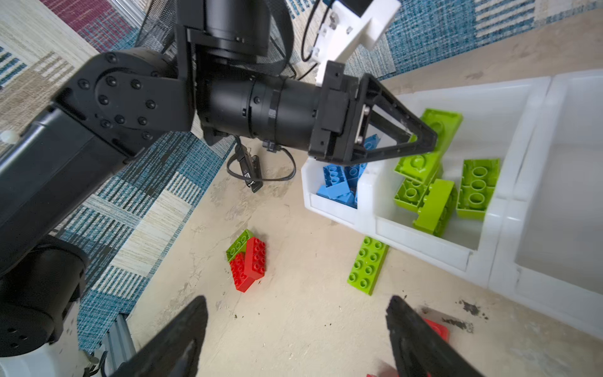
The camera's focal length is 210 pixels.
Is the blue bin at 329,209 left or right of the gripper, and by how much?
Around 5.0 centimetres to the right.
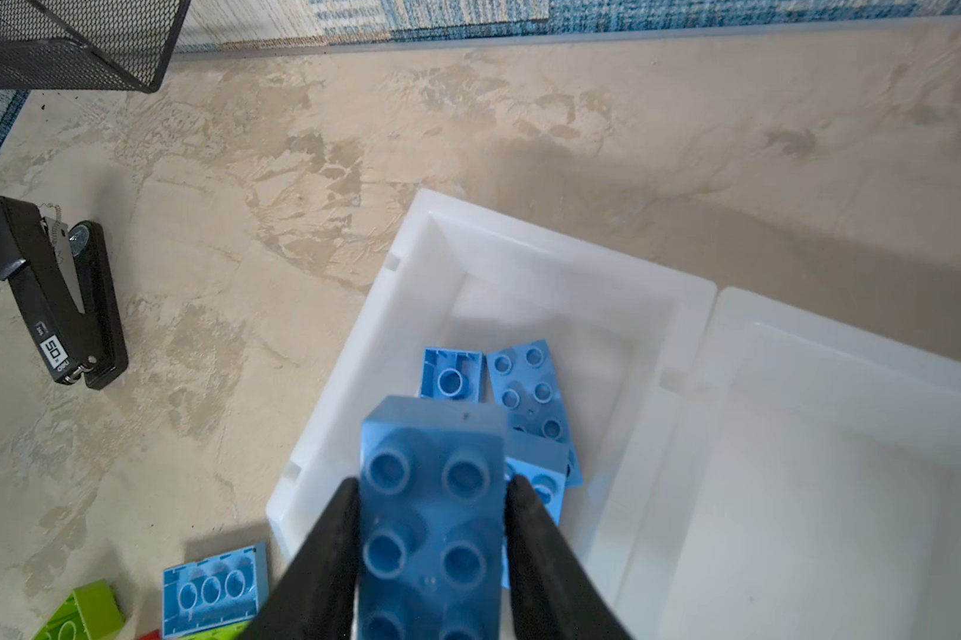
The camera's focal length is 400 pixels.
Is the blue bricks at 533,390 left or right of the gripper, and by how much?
Around 4.9 centimetres to the right.
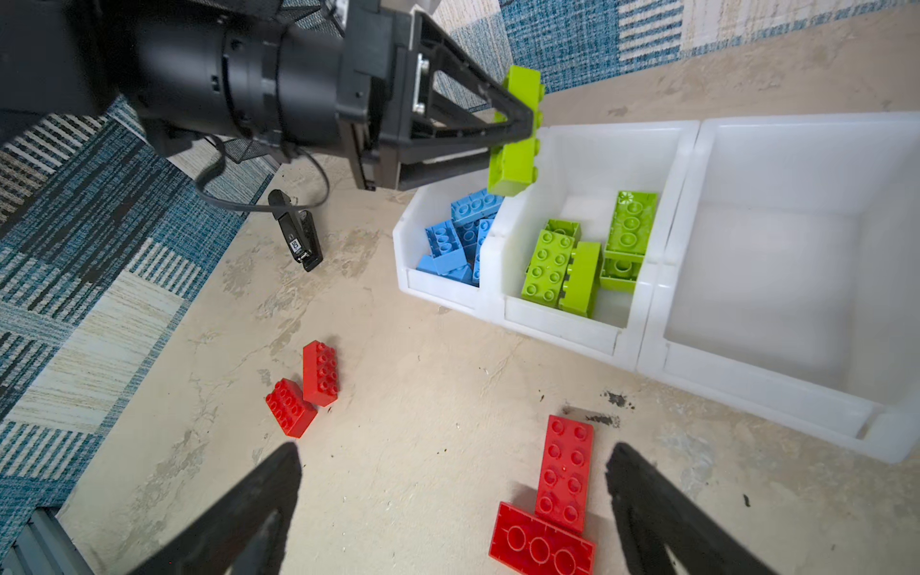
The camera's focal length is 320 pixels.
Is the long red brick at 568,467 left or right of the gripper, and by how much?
Around 8.2 centimetres to the right.
